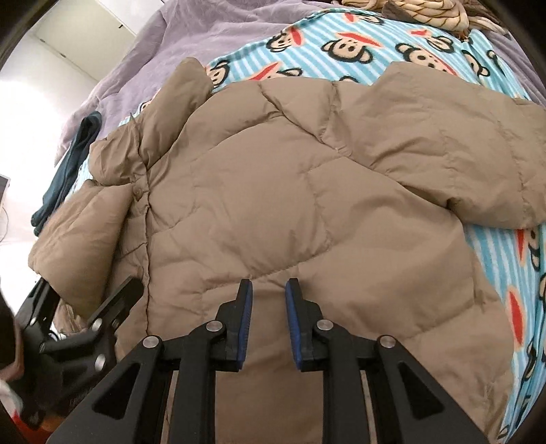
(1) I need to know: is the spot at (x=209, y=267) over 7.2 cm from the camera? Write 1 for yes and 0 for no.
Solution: 1
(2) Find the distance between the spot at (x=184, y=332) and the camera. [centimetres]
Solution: 13.6 cm
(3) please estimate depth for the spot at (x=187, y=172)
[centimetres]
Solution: 19.0 cm
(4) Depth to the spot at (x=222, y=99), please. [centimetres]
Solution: 18.1 cm
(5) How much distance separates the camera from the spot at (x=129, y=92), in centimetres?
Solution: 39.9 cm
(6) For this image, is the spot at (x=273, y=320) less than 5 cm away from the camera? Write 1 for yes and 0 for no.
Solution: 0
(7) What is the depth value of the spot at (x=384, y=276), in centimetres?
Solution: 9.5 cm
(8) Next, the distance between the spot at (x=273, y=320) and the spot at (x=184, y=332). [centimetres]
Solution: 7.4 cm
